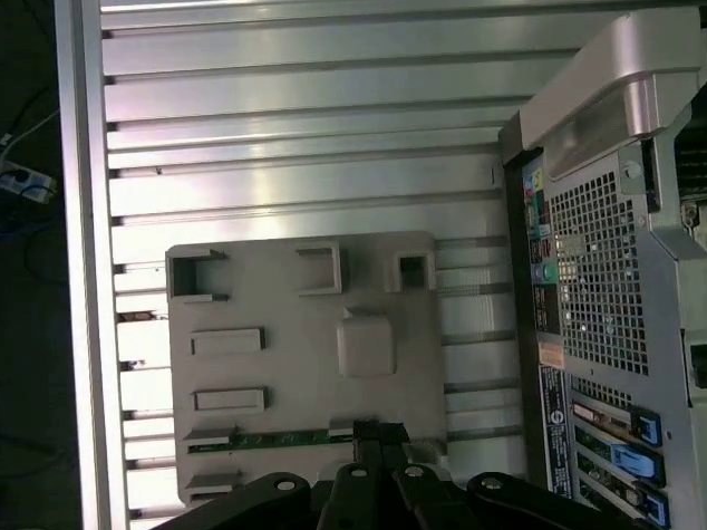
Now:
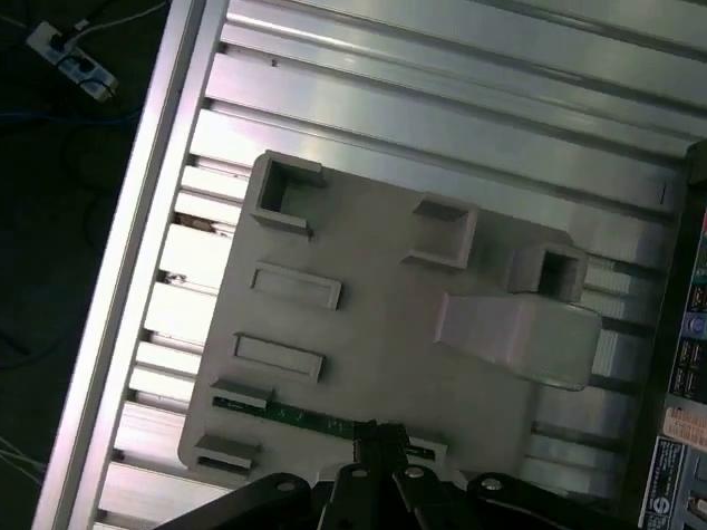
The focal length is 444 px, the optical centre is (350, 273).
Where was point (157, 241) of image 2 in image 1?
[112, 341]
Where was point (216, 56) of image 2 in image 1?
[111, 182]
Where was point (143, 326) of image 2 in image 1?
[122, 409]
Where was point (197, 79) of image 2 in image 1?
[102, 206]
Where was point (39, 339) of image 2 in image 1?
[60, 436]
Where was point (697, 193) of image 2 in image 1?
[511, 170]
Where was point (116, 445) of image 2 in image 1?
[130, 506]
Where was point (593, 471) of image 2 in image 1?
[504, 407]
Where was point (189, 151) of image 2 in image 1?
[113, 263]
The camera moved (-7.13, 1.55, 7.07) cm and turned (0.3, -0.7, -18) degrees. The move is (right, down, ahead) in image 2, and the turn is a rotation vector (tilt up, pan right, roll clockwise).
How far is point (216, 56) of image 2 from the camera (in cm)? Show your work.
Match in image 1: (111, 182)
Lens distortion: small
Corrected for the turn = (111, 182) rotated by (-0.3, 0.7, 18) degrees = (157, 117)
Disparity in y = 117 - 56 = 61 px
Pixels from centre = 117 - 273 = -156 px
Depth = (focal length * move down - pixels from centre * move ahead) / disparity = (444 * 1.55 - (-156) * 7.07) / 61 = (688.2 - (-1102.92)) / 61 = 1791.12 / 61 = 29.4 cm
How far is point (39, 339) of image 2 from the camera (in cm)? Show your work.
Match in image 1: (60, 436)
Lens distortion: small
Corrected for the turn = (60, 436) rotated by (-0.3, 0.7, 18) degrees = (31, 341)
Disparity in x = 31 - 39 = -8 px, too small to triangulate
Estimated depth ≈ 109.3 cm
